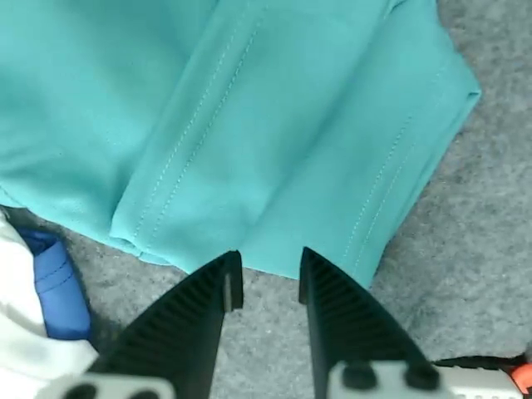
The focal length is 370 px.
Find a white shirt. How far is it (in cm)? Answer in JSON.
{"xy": [25, 348], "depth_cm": 17.4}
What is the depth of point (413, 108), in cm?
15.5
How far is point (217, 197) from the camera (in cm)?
16.7
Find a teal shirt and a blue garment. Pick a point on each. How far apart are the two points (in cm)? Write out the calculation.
Teal shirt: pixel (249, 125), depth ≈ 15.5 cm
Blue garment: pixel (55, 278), depth ≈ 17.1 cm
Difference across the image ≈ 11.1 cm
Depth difference = 17.1 − 15.5 = 1.6 cm
Distance = √(difference across the image² + depth difference²) = √(11.1² + 1.6²) = 11.2 cm
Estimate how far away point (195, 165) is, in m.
0.16
